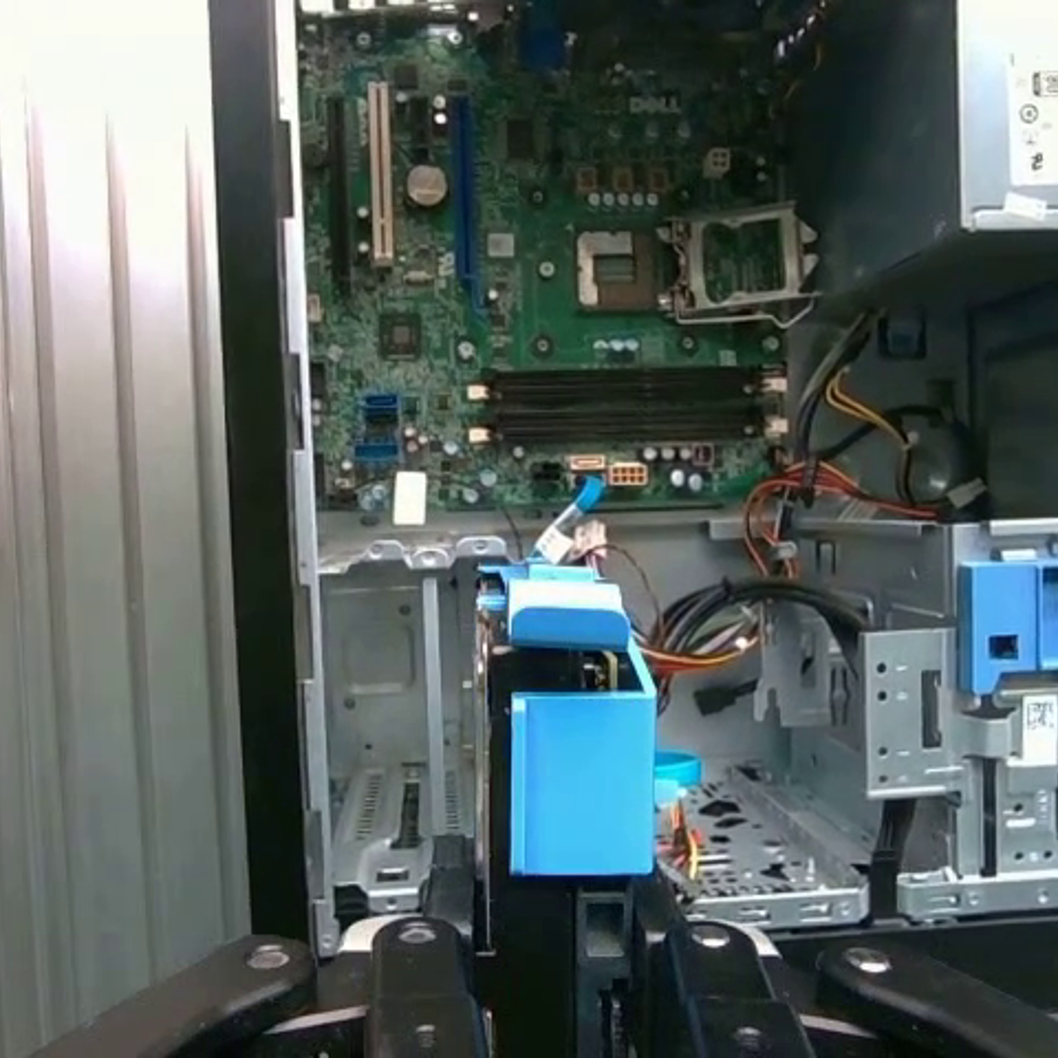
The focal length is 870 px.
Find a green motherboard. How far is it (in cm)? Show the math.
Position in the image: (560, 258)
Endpoints: (552, 58), (562, 499)
Apparent size = √((562 − 552)² + (499 − 58)²) = 441 px
Actual size ≈ 22.0 cm
Distance = focal length × actual size / apparent size = 870 × 22.0 / 441 = 43.4 cm
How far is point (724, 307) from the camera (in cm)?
43.8
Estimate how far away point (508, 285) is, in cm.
43.7
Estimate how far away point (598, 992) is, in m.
0.12
